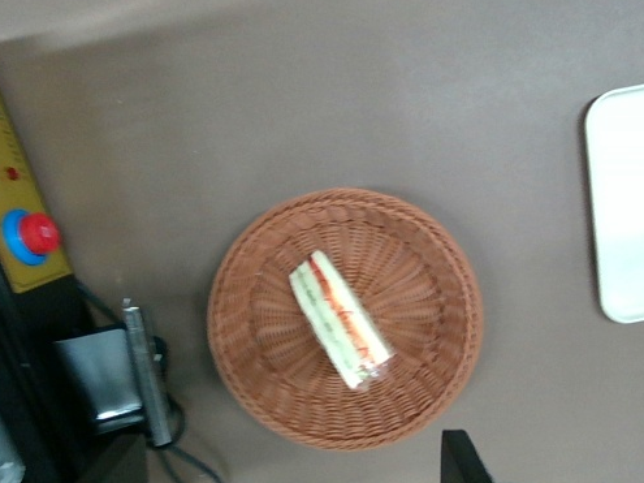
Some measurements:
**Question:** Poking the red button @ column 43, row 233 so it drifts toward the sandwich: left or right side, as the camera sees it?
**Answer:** left

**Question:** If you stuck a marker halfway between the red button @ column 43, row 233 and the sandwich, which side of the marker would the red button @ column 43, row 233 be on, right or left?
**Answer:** left

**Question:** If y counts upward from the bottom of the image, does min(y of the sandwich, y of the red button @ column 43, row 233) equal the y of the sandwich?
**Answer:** yes

